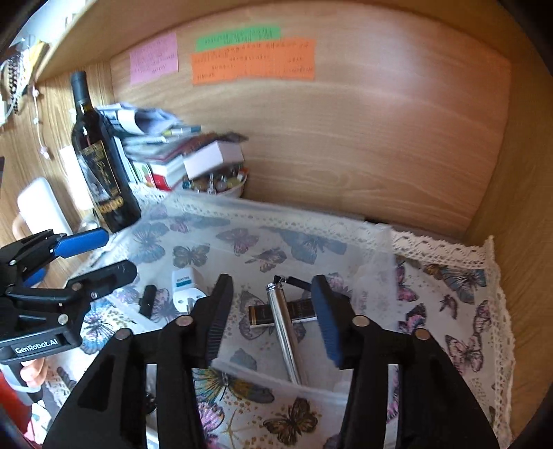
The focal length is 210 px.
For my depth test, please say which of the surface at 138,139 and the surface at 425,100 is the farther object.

The surface at 138,139

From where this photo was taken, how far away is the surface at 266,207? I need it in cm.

About 30.8 centimeters

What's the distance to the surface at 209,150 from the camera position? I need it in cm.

About 28.8 centimeters

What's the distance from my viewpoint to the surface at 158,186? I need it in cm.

About 31.0 centimeters

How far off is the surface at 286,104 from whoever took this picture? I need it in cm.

About 27.5 centimeters

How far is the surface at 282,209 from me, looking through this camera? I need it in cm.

About 30.6 centimeters

